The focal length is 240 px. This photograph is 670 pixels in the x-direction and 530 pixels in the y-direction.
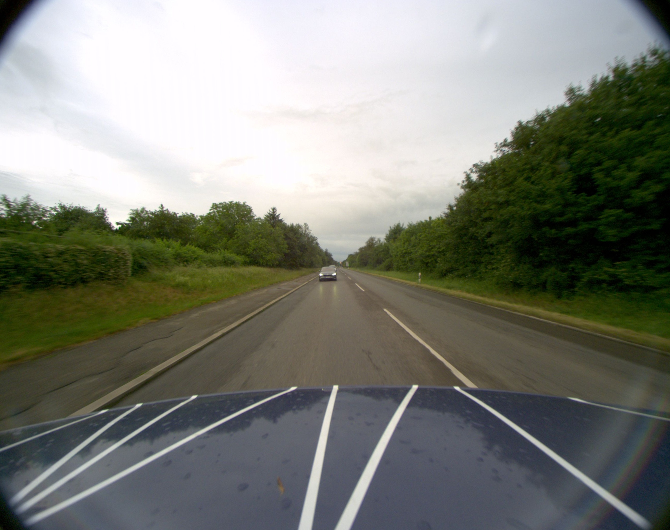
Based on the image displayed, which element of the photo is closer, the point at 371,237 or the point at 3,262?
the point at 3,262

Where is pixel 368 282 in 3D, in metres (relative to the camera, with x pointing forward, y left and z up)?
(23.03, -3.20, -1.44)

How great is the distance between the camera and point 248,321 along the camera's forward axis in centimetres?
717

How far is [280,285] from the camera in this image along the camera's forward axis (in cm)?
1884

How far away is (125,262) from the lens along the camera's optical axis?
9.83 metres

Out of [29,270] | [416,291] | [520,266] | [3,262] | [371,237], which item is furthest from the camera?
[371,237]

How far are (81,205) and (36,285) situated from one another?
65603mm

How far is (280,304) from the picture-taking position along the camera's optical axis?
10.3 meters

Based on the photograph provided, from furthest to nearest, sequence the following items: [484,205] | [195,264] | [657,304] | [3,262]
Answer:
1. [195,264]
2. [484,205]
3. [657,304]
4. [3,262]

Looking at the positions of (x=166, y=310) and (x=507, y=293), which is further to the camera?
(x=507, y=293)

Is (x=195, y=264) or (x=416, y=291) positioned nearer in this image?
(x=416, y=291)

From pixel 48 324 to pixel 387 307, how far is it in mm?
9996

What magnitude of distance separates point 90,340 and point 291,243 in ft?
126

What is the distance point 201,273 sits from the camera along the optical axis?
15.7 meters

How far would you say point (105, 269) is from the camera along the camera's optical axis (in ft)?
29.5

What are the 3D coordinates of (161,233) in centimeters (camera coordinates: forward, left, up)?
(2879, 2140, 418)

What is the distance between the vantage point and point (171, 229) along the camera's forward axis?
87.2ft

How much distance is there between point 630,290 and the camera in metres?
8.24

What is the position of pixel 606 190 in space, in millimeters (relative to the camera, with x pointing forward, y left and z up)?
(7553, -8661, 2474)

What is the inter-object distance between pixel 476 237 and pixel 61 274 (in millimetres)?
21226

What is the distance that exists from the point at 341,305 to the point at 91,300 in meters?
8.68

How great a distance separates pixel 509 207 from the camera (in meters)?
11.2

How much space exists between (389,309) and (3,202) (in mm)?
30828
